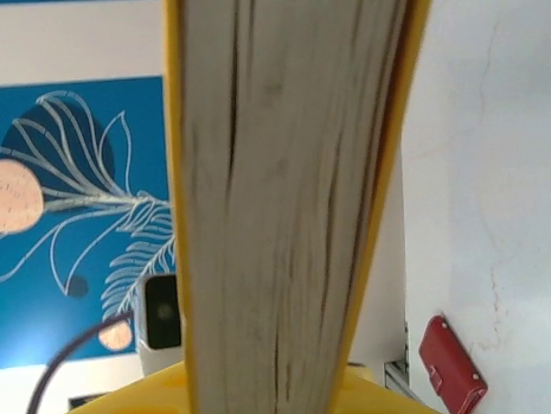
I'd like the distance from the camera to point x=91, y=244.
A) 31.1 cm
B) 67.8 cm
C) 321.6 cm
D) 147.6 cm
B

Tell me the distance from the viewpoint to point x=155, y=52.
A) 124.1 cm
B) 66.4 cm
B

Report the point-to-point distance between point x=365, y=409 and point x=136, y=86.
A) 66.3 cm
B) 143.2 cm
A

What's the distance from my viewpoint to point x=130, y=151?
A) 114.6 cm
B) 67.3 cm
B

